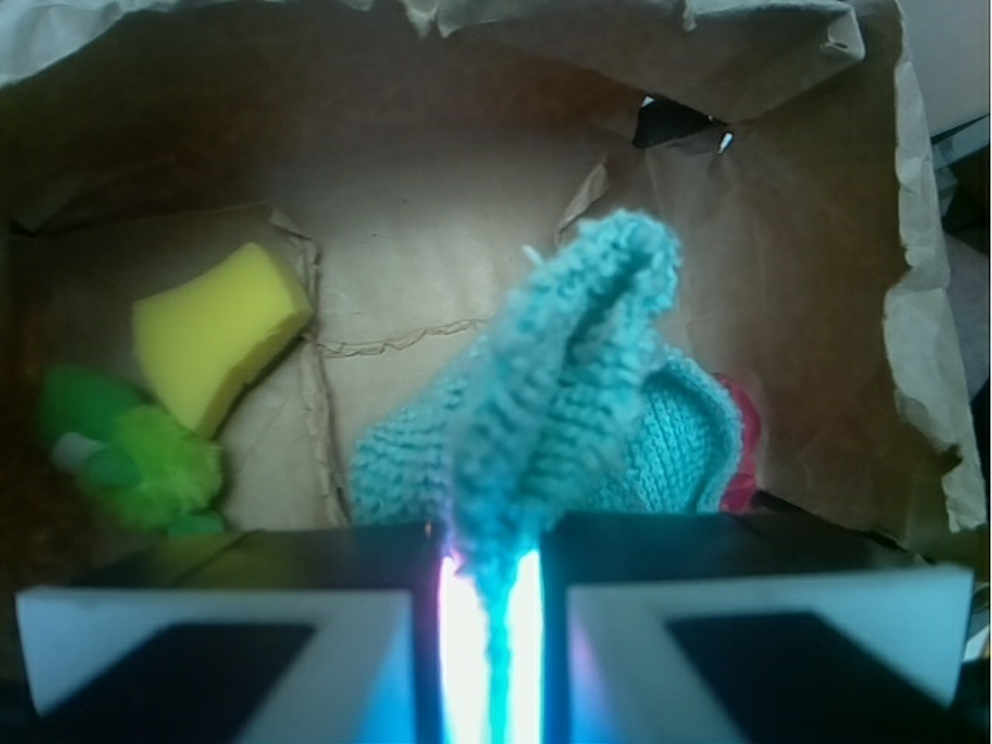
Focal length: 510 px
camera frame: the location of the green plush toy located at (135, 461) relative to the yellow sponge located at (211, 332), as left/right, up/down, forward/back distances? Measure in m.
0.019 metres to the left, 0.040 metres down and 0.011 metres back
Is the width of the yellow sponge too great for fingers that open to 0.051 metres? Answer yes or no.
No
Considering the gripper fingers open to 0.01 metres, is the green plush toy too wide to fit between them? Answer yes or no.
Yes
